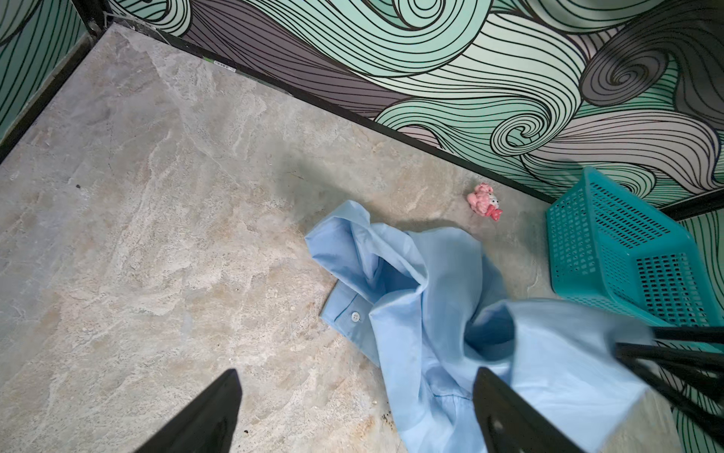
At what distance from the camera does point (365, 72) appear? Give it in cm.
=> ~43.1 cm
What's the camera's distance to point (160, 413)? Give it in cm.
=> ~24.8 cm
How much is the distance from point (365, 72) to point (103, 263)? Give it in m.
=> ~0.433 m
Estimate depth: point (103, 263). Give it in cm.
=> ~27.0 cm
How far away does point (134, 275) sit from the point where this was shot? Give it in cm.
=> ~27.6 cm
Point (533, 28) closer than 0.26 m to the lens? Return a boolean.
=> false
